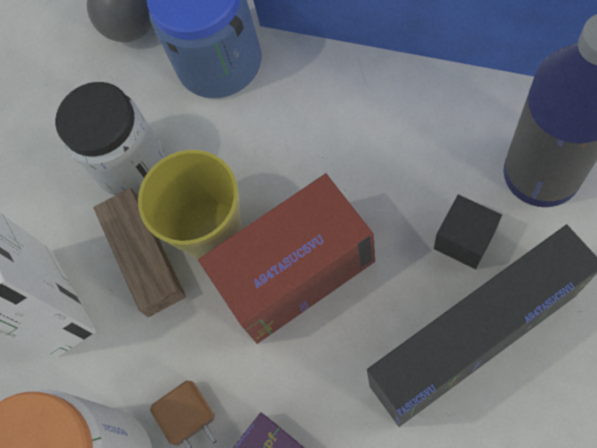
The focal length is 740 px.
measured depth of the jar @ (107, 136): 592 mm.
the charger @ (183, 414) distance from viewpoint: 586 mm.
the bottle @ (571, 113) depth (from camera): 494 mm.
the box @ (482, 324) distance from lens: 515 mm.
